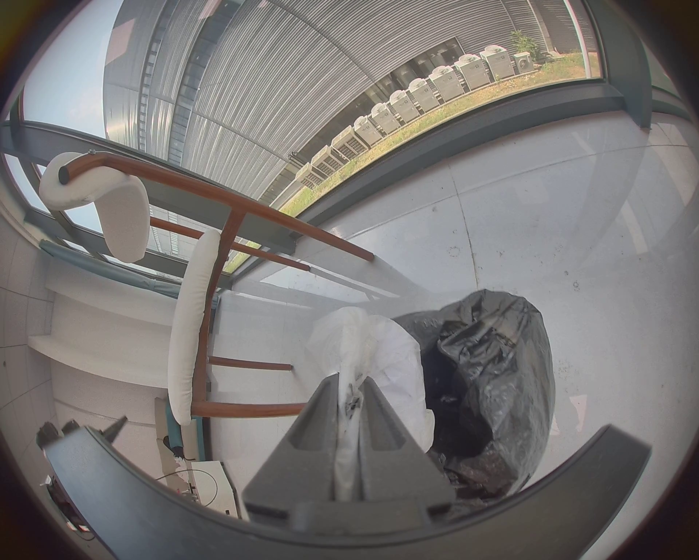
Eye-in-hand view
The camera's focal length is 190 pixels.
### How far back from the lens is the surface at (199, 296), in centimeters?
23.6 centimeters

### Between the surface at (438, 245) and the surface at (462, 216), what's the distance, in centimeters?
9.4 centimeters

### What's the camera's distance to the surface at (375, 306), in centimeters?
51.4 centimeters

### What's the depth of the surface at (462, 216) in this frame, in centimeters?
39.6 centimeters

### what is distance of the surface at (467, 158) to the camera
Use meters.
0.408 meters

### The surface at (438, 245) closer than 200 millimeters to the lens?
No

